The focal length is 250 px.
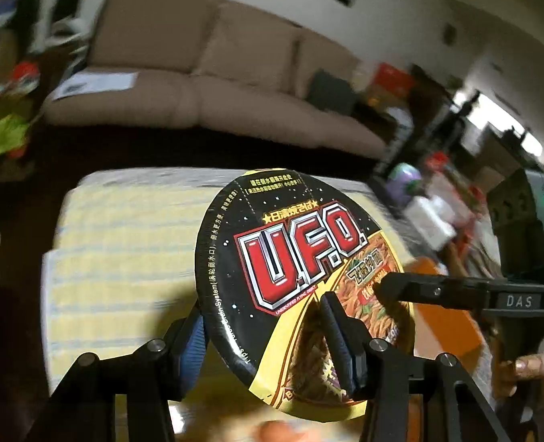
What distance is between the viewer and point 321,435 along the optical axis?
210 millimetres

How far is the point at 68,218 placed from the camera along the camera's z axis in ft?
0.942

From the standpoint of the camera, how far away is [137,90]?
0.716m

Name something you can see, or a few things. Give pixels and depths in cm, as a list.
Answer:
- beige sofa (229,76): 116.9 cm
- worktop (117,249): 29.5 cm
- white paper sheet (97,82): 65.4 cm
- orange box (442,329): 39.3 cm

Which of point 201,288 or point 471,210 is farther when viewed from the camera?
point 471,210

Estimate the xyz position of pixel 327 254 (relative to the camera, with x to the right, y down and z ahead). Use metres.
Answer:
(0.034, 0.021, 0.149)

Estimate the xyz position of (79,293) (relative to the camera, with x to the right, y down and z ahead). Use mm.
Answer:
(-237, 86, 227)

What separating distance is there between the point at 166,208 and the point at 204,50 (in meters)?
1.127

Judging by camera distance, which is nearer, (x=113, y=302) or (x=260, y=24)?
(x=113, y=302)

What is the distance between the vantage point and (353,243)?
0.553 ft

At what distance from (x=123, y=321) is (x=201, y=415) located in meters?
0.139

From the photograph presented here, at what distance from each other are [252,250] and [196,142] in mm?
905

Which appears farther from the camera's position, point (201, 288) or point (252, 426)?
point (252, 426)

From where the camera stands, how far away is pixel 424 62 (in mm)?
1995

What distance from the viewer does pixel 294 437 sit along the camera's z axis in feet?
0.600

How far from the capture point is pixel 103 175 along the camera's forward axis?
37.9 centimetres

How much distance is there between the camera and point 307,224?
0.156 m

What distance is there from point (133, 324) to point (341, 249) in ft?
0.794
